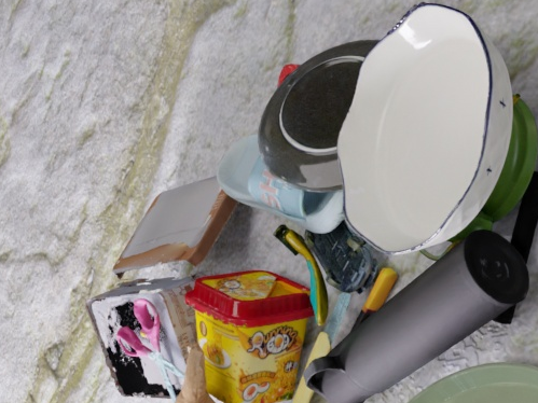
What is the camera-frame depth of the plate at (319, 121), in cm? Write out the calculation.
Opposite edges: (347, 42), (309, 190)
True span parallel to the image plane ~ 14.6 cm
Apparent span = sqrt((347 - 309)**2 + (190 - 42)**2) = 153 px
Focal length ~ 990 px
Distance = focal length * true span / apparent span = 990 * 14.6 / 153 = 94.5 cm
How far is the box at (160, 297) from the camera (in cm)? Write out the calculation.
Opposite edges: (197, 180), (131, 396)
True span parallel to the image plane ~ 26.3 cm
Apparent span = sqrt((197 - 131)**2 + (396 - 180)**2) = 226 px
Distance = focal length * true span / apparent span = 990 * 26.3 / 226 = 115.2 cm
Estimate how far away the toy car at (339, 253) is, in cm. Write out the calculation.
Opposite edges: (336, 226), (368, 286)
True span parallel to the image plane ~ 6.8 cm
Apparent span = sqrt((368 - 336)**2 + (286 - 226)**2) = 68 px
Distance = focal length * true span / apparent span = 990 * 6.8 / 68 = 99.0 cm
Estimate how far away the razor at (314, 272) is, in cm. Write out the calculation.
Opposite edges: (280, 225), (325, 322)
True span parallel to the image plane ~ 10.9 cm
Apparent span = sqrt((325 - 280)**2 + (322 - 225)**2) = 107 px
Distance = focal length * true span / apparent span = 990 * 10.9 / 107 = 100.9 cm
